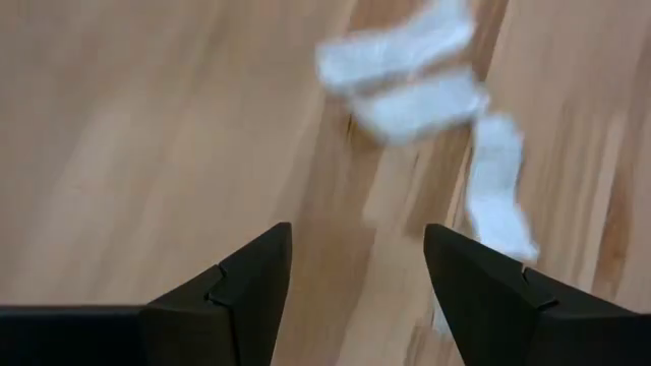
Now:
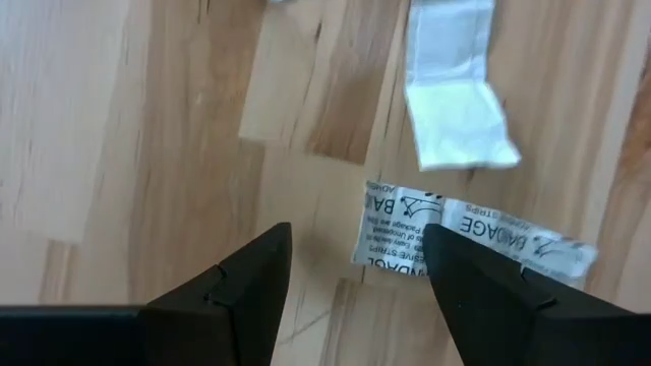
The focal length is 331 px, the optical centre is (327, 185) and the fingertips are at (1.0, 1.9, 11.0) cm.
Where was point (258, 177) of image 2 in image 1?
[369, 249]
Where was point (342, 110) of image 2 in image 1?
[426, 212]
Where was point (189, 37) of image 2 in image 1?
[337, 153]
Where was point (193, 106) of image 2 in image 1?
[335, 197]
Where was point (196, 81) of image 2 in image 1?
[339, 184]
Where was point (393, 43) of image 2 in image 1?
[458, 177]
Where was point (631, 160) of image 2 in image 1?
[604, 264]
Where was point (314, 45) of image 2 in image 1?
[412, 172]
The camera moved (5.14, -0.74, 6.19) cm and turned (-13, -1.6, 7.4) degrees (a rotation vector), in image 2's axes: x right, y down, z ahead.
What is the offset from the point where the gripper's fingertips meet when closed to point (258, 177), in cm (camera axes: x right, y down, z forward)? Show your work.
Same point in image 1: (369, 249)
Lens distortion: small
Corrected for the turn = (369, 249) rotated by (13, 1.6, -7.4) degrees = (381, 167)
Disparity in x = 381 - 258 = 123 px
Pixels from centre = 381 - 327 = 54 px
Depth = (focal length * move right - pixels from centre * move ahead) / disparity = (331 * 5.14 - 54 * 6.19) / 123 = (1701.34 - 334.26) / 123 = 1367.08 / 123 = 11.1 cm
Right of the camera = (x - centre x) * depth / focal length = (258 - 327) * 11.1 / 331 = -2.3 cm
Down from the camera = (y - centre y) * depth / focal length = (177 - 185) * 11.1 / 331 = -0.3 cm
Offset = (right, down, depth) - fingertips = (-2.3, -0.3, 11.1) - (1.0, 1.9, 11.0) = (-3.3, -2.2, 0.1) cm
Between the fingers? no
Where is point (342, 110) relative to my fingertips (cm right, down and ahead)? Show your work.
Same point in image 1: (426, 212)
Lens distortion: small
Corrected for the turn = (426, 212) rotated by (13, 1.6, -7.4) degrees = (435, 123)
Disparity in x = 435 - 342 = 93 px
Pixels from centre = 435 - 327 = 108 px
Depth = (focal length * move right - pixels from centre * move ahead) / disparity = (331 * 5.14 - 108 * 6.19) / 93 = (1701.34 - 668.52) / 93 = 1032.82 / 93 = 11.1 cm
Right of the camera = (x - centre x) * depth / focal length = (342 - 327) * 11.1 / 331 = 0.5 cm
Down from the camera = (y - centre y) * depth / focal length = (110 - 185) * 11.1 / 331 = -2.5 cm
Offset = (right, down, depth) - fingertips = (0.5, -2.5, 11.1) - (1.0, 1.9, 11.0) = (-0.5, -4.4, 0.1) cm
Between the fingers? no
